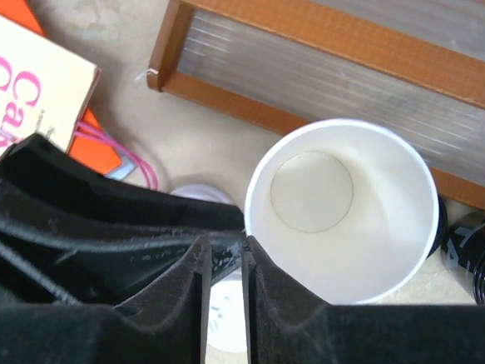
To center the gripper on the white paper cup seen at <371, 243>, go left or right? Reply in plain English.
Looks like right.
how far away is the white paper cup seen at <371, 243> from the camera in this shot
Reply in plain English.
Close to 21.4 cm.
